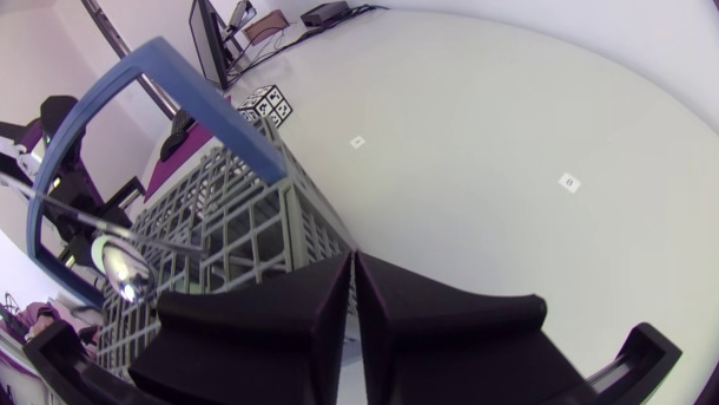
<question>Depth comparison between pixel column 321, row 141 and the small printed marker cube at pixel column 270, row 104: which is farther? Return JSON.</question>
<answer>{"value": "small printed marker cube at pixel column 270, row 104"}</answer>
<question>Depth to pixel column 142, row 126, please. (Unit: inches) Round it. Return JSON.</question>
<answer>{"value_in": 79}</answer>
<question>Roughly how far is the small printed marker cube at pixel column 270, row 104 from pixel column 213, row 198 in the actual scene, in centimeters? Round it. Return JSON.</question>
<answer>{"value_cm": 32}</answer>
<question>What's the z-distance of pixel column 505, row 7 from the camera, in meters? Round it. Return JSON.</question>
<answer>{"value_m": 0.35}</answer>
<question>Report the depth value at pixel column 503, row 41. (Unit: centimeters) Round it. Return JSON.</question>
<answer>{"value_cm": 33}</answer>
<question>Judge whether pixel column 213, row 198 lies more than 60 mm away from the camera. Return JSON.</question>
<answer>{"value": true}</answer>
